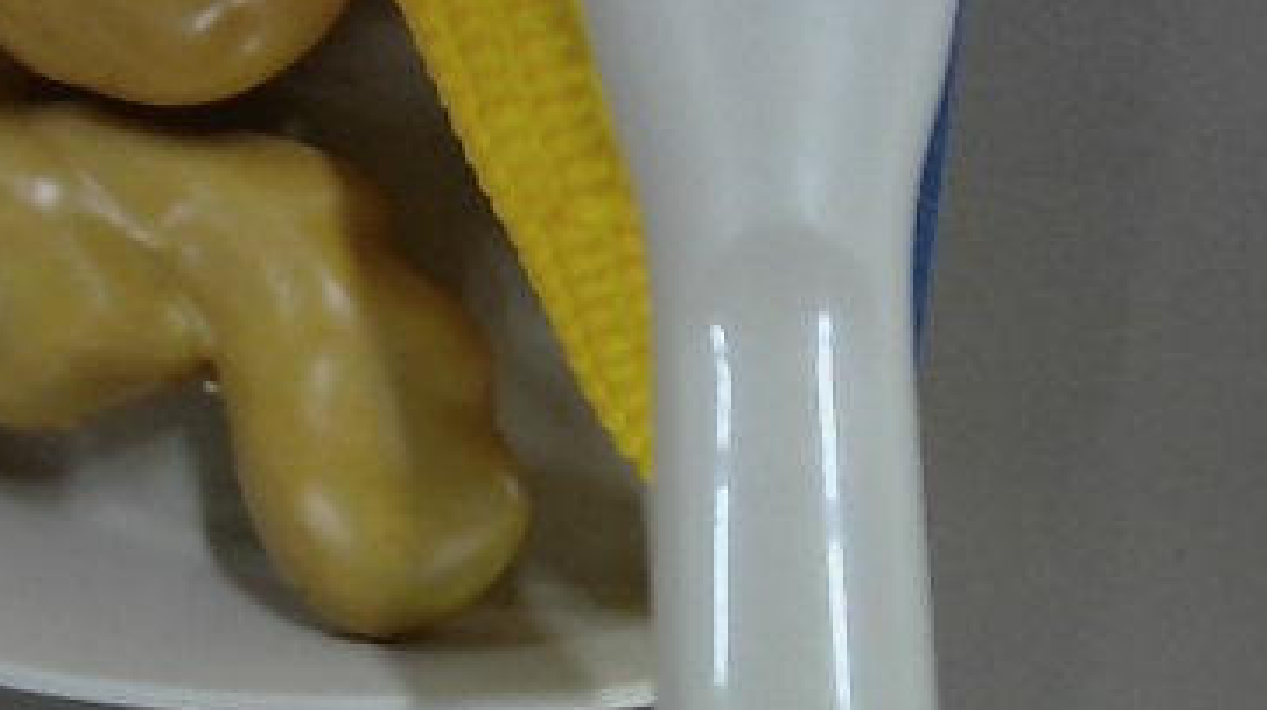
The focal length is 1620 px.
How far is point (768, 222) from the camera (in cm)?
13.9
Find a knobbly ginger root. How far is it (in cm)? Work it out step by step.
Position in the image: (103, 257)
Endpoints: (15, 425), (187, 137)
Apparent span = sqrt((187 - 15)^2 + (425 - 137)^2) = 335 px
Physical span ≈ 4.7 cm
Depth = focal length * physical span / apparent span = 1620 * 4.7 / 335 = 22.7 cm
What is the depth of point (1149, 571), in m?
0.25
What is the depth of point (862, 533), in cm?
13.5
